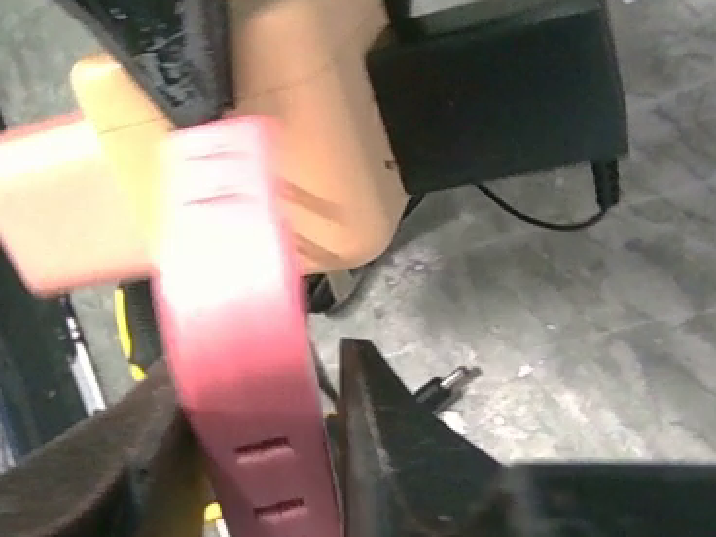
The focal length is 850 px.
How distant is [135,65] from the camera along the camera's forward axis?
15.5 centimetres

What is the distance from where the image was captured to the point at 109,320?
0.36 meters

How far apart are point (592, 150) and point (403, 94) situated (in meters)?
0.04

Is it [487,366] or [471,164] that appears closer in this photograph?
[471,164]

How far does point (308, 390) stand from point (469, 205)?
0.17 metres

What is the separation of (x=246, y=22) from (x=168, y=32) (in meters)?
0.01

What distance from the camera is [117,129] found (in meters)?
0.17

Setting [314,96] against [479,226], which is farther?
[479,226]

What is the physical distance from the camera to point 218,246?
0.364ft

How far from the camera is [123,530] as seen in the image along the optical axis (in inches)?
2.94

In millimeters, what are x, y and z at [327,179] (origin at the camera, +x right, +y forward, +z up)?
(-6, 167, 18)

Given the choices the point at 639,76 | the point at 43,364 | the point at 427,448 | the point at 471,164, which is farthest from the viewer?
the point at 43,364

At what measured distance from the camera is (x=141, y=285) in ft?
1.03

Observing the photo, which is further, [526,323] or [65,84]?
[65,84]

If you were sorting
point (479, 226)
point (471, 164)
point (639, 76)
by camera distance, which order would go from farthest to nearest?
1. point (479, 226)
2. point (639, 76)
3. point (471, 164)

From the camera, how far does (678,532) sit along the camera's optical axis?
34 millimetres

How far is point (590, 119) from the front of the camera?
178 millimetres

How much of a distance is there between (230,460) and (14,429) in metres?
0.31

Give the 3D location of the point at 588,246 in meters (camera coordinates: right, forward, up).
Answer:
(0.068, 0.255, 0.007)

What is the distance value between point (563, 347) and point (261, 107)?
5.31 inches

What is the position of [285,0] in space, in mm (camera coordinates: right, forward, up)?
(-14, 153, 49)

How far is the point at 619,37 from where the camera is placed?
25.8 centimetres

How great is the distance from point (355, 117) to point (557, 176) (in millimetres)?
113
